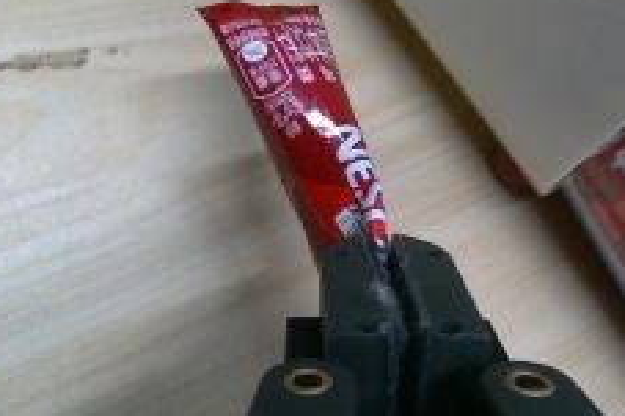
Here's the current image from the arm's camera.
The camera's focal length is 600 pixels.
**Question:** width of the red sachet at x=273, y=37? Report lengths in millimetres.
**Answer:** 17 millimetres

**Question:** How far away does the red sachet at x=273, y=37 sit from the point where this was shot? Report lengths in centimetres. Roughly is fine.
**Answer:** 11 centimetres

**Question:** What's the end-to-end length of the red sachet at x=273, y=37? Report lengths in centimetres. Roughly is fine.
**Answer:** 5 centimetres

